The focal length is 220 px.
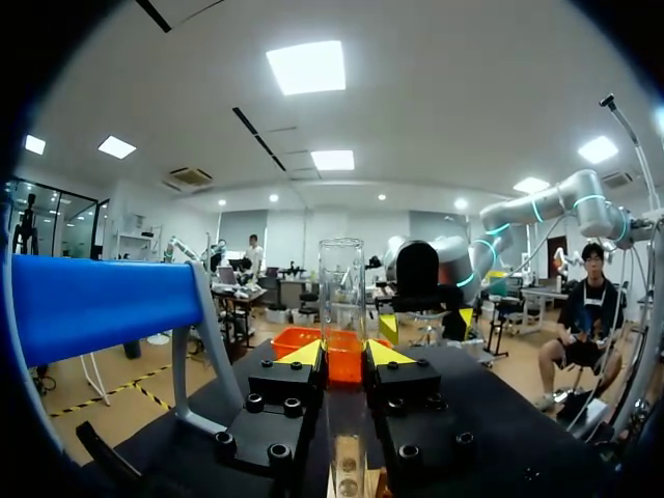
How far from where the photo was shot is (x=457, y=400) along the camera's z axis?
34.4 centimetres

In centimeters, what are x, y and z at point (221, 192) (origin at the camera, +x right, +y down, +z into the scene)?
(-248.2, -137.4, 386.3)

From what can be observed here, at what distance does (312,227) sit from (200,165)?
316.4cm

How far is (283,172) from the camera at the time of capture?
3529 mm

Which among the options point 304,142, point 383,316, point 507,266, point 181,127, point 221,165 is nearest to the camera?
point 383,316

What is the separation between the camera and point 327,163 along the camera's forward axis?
311.7 cm

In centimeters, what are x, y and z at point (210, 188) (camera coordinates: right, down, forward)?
(-276.1, -148.4, 380.4)

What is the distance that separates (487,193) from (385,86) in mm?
3298

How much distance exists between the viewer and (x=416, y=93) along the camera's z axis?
1.563 m

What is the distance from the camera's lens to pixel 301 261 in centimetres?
543.1

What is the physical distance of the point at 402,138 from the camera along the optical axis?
7.935 feet

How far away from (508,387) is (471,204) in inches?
198.80

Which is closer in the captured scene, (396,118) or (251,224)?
(396,118)

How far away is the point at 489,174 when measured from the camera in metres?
2.955

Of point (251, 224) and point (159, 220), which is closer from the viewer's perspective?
point (159, 220)

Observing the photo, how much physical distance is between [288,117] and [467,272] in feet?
7.863

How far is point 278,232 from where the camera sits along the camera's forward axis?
5507 mm

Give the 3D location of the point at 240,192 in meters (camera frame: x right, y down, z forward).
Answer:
(-2.157, -1.410, 4.114)

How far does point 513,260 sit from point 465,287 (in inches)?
252.92

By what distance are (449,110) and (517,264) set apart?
5.348 meters

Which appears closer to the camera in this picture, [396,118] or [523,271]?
[396,118]

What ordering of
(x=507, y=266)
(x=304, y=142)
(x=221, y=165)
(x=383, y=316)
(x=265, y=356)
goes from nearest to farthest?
(x=383, y=316) → (x=265, y=356) → (x=304, y=142) → (x=221, y=165) → (x=507, y=266)

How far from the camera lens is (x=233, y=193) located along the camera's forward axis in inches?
162.03
